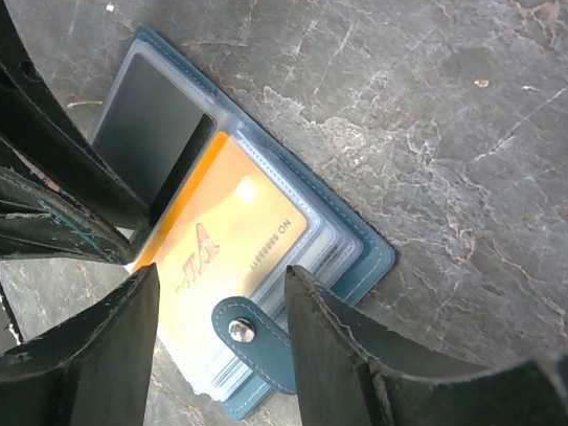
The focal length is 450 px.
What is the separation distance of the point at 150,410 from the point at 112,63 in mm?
183

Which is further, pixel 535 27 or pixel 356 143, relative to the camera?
pixel 356 143

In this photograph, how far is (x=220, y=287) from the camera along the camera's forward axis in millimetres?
177

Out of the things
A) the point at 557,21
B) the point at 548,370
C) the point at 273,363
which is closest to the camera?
the point at 548,370

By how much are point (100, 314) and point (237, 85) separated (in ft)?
0.401

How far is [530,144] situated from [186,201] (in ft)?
0.397

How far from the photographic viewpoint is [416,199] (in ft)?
0.505

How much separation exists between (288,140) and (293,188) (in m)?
0.027

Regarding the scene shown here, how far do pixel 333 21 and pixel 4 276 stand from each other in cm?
28.1

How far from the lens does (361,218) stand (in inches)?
6.46

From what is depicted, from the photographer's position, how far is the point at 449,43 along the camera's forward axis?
14.7 centimetres

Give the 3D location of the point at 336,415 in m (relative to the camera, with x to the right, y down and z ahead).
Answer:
(0.009, 0.037, 0.083)

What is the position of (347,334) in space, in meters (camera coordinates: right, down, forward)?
(0.012, 0.023, 0.089)

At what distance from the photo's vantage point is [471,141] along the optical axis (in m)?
0.145

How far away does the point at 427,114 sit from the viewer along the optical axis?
0.151 metres

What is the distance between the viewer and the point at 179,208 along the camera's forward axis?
188 mm

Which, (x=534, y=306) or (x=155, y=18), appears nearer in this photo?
(x=534, y=306)

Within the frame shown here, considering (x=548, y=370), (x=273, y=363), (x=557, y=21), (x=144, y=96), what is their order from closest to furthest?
(x=548, y=370), (x=557, y=21), (x=273, y=363), (x=144, y=96)

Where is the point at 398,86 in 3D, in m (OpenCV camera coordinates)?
(0.037, -0.042, 0.155)

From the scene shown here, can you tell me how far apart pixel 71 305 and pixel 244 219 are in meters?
0.154

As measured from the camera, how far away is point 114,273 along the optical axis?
0.236m

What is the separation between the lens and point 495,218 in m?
0.143

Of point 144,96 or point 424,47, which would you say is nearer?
point 424,47
